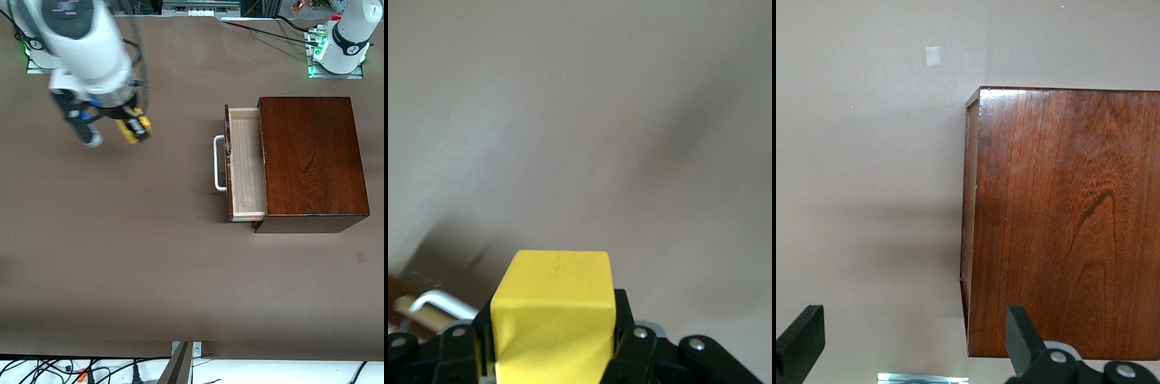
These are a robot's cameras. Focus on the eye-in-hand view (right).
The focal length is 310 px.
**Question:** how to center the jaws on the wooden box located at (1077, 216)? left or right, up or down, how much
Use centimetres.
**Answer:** right: 18.0 centimetres, up: 1.9 centimetres

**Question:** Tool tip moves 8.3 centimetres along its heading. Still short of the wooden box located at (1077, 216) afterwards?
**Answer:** yes

